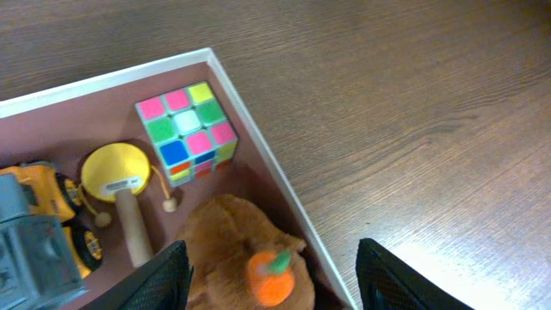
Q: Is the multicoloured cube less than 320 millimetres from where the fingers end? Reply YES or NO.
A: YES.
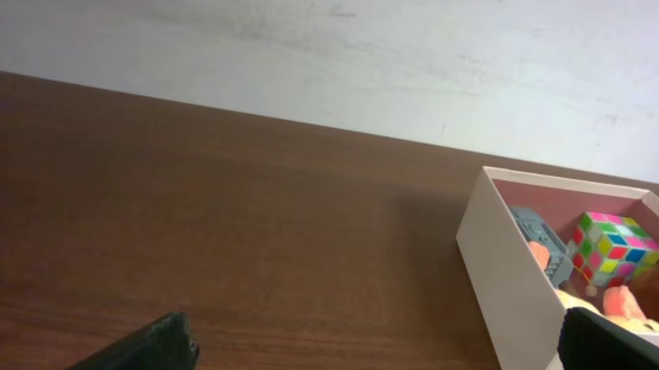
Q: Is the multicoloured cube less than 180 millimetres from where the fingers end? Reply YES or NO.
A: NO.
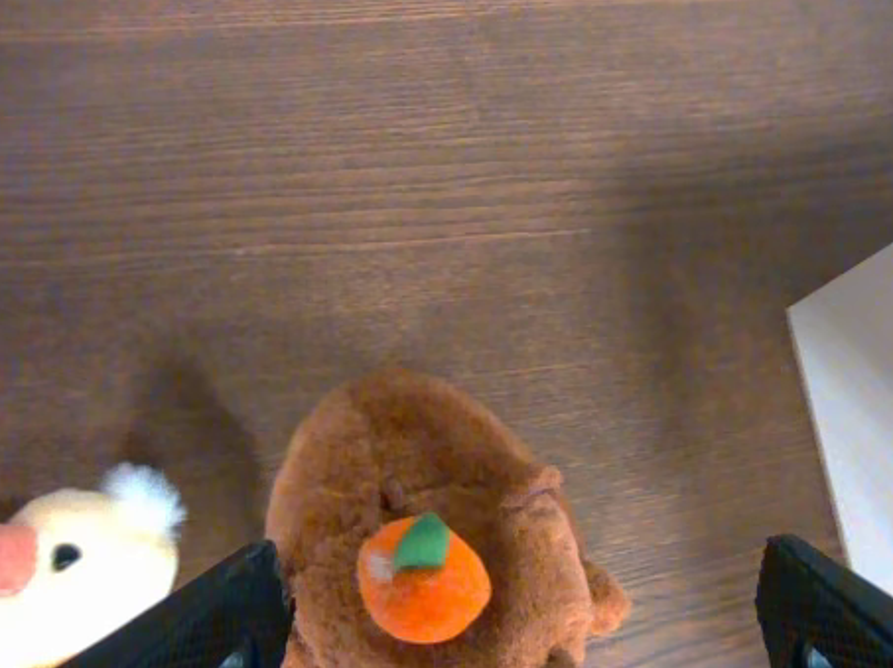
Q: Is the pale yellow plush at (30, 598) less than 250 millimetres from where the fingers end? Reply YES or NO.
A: YES.
